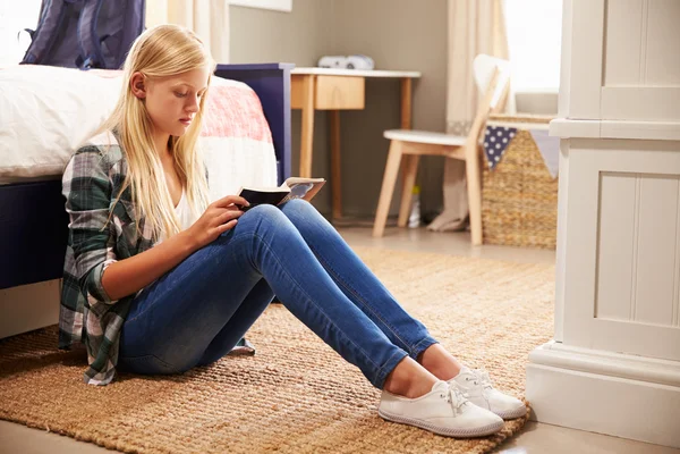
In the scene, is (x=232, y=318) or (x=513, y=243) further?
(x=513, y=243)

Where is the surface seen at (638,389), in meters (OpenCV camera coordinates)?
(0.46, 0.25, 1.43)

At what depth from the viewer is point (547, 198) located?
11.6 feet

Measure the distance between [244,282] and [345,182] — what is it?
3.05 m

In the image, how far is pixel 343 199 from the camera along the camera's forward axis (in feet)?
14.9

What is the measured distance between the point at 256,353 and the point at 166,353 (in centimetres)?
32

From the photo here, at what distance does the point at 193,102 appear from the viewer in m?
1.64

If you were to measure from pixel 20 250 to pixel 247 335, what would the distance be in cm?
55

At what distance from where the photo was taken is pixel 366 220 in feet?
14.1

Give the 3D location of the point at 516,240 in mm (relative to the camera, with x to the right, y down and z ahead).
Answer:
(686, 51, 3604)

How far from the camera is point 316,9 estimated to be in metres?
4.38

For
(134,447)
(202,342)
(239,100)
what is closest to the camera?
(134,447)

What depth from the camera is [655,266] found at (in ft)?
4.68

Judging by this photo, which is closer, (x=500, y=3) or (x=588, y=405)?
(x=588, y=405)

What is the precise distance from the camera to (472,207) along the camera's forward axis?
12.0ft

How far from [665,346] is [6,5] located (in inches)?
89.9

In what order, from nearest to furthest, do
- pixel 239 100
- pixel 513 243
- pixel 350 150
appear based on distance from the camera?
1. pixel 239 100
2. pixel 513 243
3. pixel 350 150

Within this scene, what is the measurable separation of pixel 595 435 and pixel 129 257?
83 centimetres

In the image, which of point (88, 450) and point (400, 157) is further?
point (400, 157)

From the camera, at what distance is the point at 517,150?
3.56 m

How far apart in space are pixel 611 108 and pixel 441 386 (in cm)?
51

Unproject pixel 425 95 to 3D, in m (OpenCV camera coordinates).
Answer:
(0.39, -0.60, 4.25)

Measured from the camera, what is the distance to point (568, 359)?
1.50 m
